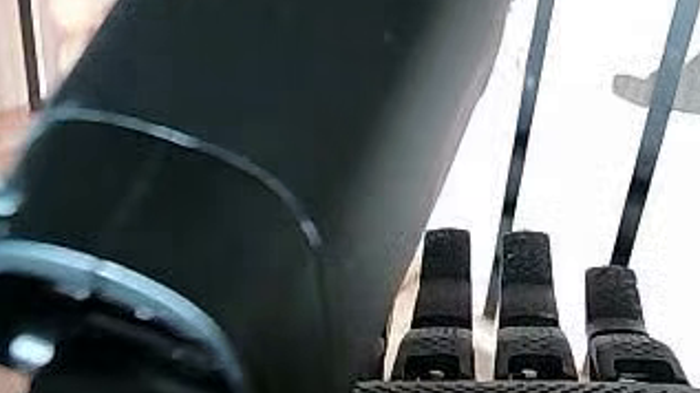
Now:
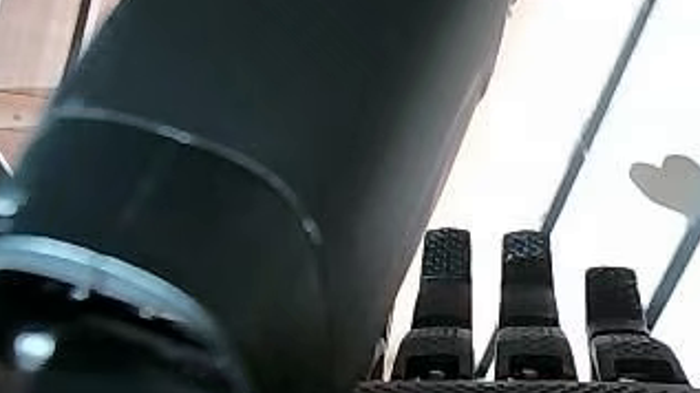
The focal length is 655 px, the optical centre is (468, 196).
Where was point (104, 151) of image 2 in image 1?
on the gripper
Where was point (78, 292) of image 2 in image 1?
on the gripper
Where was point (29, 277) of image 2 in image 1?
on the gripper
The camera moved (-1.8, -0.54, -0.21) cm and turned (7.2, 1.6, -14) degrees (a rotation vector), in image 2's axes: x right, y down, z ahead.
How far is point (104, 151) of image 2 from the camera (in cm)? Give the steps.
Match in image 1: it moves with the camera, so can't triangulate
Depth: about 4.7 cm
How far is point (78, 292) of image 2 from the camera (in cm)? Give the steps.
Match in image 1: it moves with the camera, so can't triangulate
Depth: about 4.7 cm
